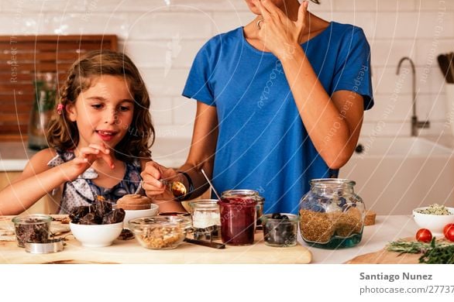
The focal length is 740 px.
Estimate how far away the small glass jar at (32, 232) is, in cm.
95.4
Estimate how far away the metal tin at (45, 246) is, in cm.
95.0
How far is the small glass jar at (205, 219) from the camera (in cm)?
100.2
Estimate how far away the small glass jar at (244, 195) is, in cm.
102.5
